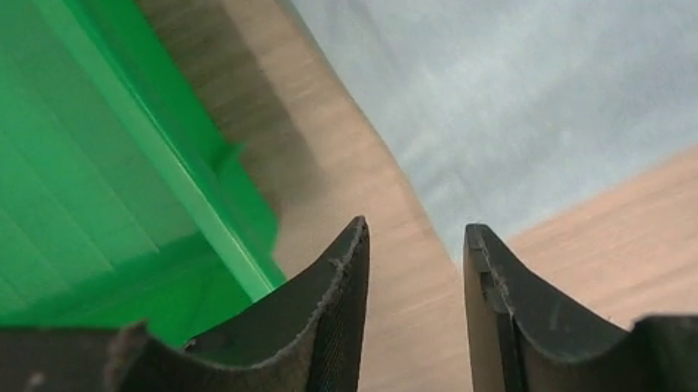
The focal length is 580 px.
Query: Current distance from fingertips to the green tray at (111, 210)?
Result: roughly 18.4 centimeters
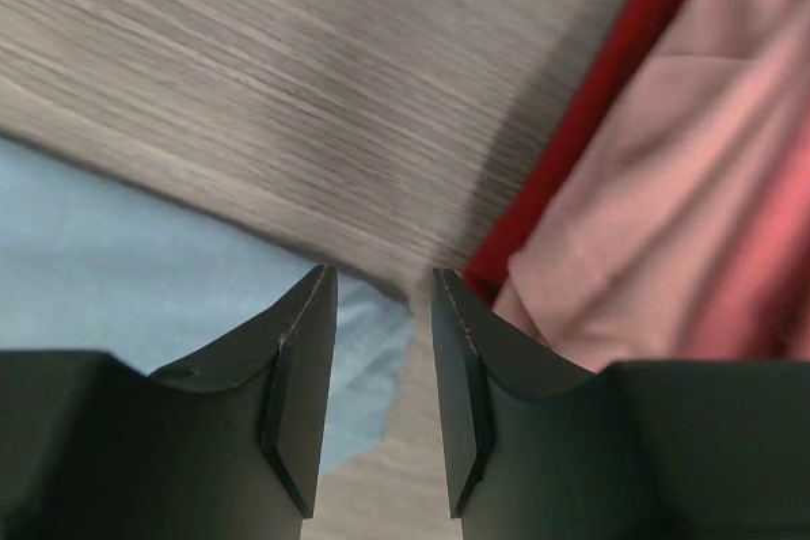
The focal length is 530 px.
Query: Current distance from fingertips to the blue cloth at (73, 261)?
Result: roughly 10.6 centimeters
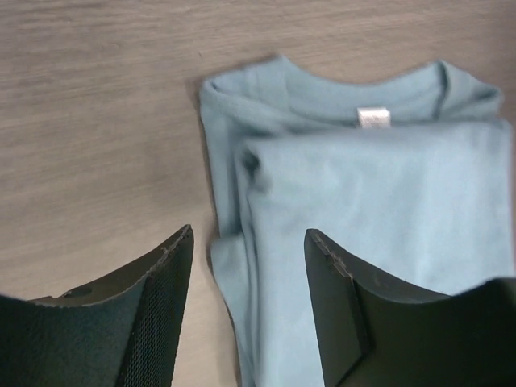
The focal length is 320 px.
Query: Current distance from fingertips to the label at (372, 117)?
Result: roughly 15.0 centimeters
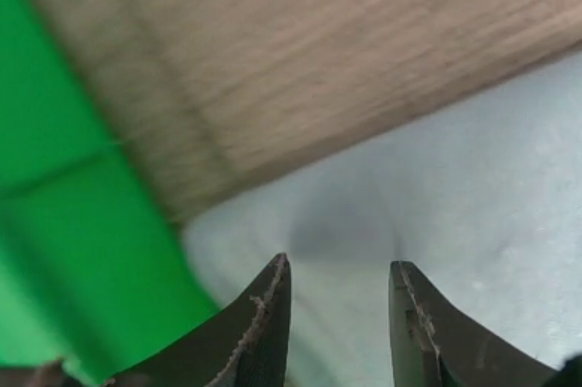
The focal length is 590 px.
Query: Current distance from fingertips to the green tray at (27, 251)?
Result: roughly 7.3 centimeters
